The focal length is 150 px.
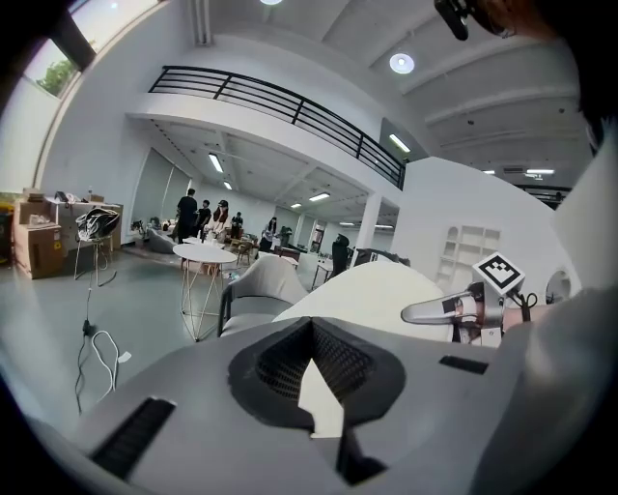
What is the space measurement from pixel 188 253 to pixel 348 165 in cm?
282.0

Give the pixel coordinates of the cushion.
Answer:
[372,291]

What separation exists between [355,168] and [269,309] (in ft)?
9.386

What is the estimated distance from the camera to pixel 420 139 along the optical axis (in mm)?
3334

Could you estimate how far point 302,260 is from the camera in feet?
17.146

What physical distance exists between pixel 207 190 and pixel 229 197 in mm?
963

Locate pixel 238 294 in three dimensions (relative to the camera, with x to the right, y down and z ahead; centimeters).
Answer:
(-39.4, 26.8, 75.5)

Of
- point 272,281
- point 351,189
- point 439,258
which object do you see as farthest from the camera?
point 351,189

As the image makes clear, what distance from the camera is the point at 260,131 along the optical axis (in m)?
1.906

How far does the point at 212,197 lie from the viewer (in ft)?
16.656

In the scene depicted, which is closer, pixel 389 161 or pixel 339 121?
pixel 339 121

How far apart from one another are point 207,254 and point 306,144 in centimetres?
230.7

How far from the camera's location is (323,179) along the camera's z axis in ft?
11.922

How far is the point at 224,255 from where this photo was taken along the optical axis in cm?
107.9

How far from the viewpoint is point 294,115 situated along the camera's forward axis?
7.219 ft

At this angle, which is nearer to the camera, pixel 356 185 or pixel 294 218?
pixel 356 185

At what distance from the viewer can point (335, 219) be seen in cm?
562.2

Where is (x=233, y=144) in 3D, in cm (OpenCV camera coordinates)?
(-167.5, -227.3, 263.0)
